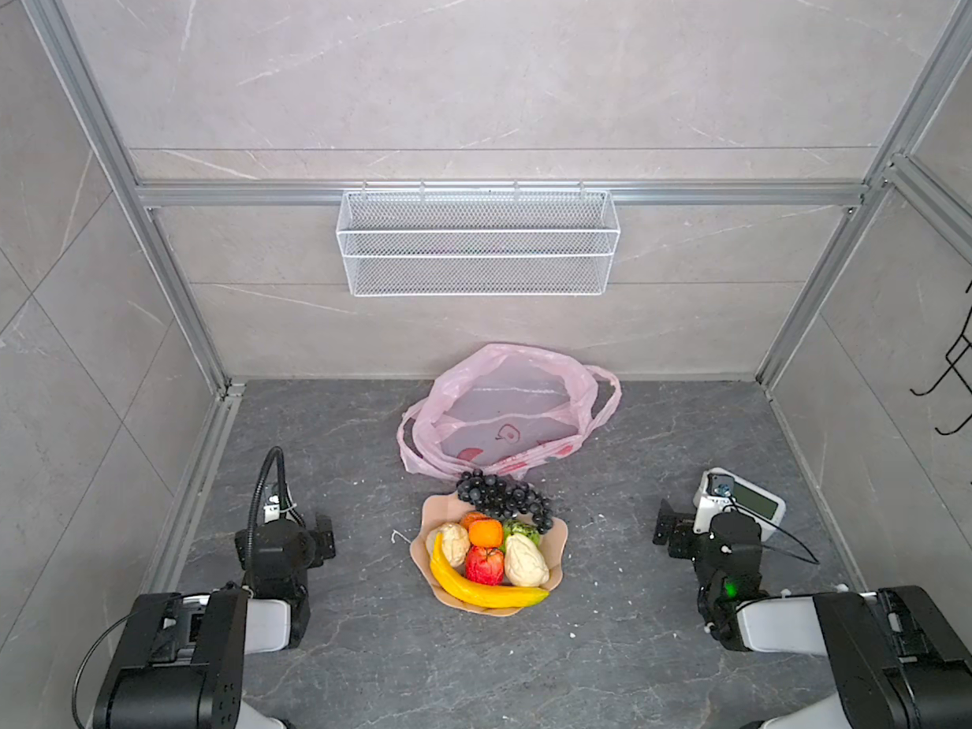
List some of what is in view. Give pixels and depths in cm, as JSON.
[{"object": "white wire mesh basket", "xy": [397, 251], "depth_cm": 90.1}]
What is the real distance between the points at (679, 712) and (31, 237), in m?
1.084
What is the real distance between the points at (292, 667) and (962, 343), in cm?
105.1
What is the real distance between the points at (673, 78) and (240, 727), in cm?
97.7
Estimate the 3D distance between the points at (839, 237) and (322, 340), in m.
0.978
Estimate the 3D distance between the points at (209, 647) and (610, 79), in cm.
86.7
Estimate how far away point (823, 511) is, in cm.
108.4
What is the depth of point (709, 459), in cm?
110.0
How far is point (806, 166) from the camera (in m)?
0.923
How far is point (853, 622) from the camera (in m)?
0.488
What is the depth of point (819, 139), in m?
0.892
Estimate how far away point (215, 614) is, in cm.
49.3
